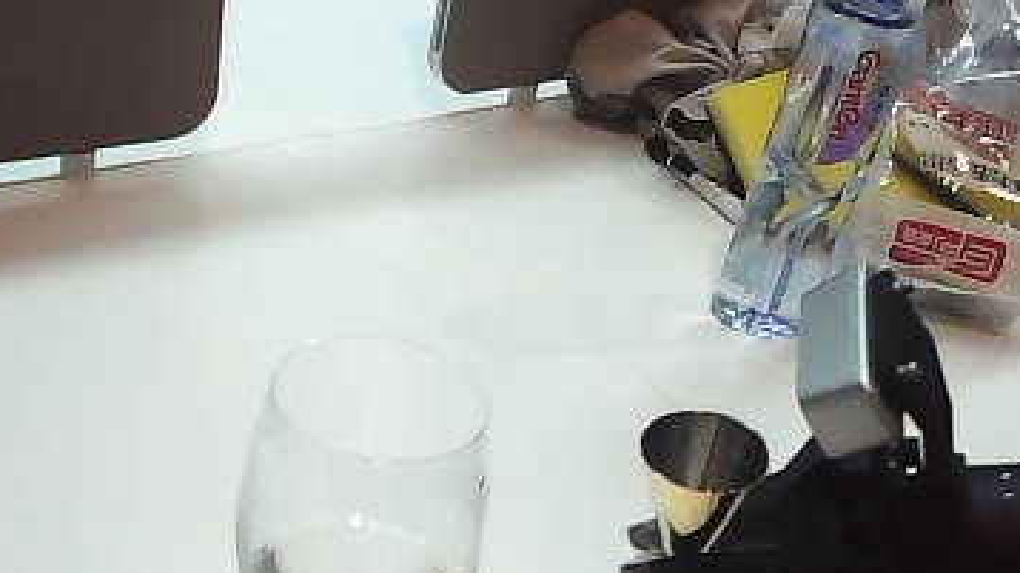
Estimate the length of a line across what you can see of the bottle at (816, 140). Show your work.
True size ≈ 5.7 cm
Edge pixels: (773, 126), (867, 158)
Size in pixels = √((867 - 773)² + (158 - 126)²) = 99 px
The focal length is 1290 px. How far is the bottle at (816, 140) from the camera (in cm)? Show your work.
Distance from the camera = focal length × true size / size in pixels = 1290 × 5.7 / 99 = 74.3 cm
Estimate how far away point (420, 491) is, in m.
0.36
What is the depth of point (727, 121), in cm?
94.8
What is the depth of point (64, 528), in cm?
61.1
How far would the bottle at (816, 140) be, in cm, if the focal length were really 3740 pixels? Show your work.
Distance from the camera = focal length × true size / size in pixels = 3740 × 5.7 / 99 = 215.3 cm
